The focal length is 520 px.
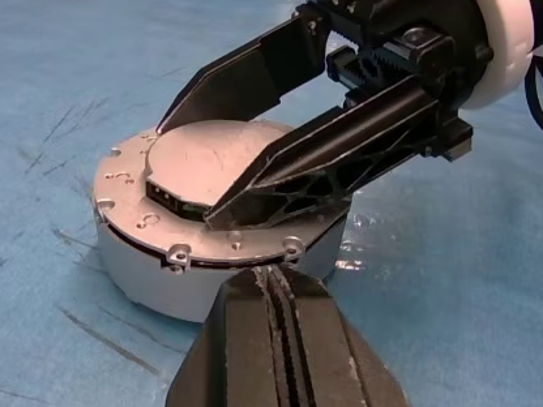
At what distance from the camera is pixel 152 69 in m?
0.35

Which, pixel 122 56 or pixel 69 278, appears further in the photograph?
pixel 122 56

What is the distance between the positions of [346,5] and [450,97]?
4.5 cm

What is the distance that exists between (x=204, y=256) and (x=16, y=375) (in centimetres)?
6.9

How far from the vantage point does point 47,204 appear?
0.22 m

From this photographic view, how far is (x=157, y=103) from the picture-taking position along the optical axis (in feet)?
1.02

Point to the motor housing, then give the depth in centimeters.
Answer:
(159, 279), 16.2 centimeters

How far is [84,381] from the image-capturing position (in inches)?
5.94

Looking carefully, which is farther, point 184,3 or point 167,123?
point 184,3

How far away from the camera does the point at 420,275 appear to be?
213 millimetres

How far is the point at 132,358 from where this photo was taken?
0.526 ft

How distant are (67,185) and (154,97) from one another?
4.12 inches

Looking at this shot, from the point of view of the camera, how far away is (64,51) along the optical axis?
0.36m

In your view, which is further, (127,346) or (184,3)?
(184,3)

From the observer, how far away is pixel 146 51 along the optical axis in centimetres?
37.9

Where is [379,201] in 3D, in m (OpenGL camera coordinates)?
(0.051, 0.000, -0.253)

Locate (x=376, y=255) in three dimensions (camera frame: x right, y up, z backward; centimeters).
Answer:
(4.4, -2.2, -22.0)

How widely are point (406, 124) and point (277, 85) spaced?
6.5 cm
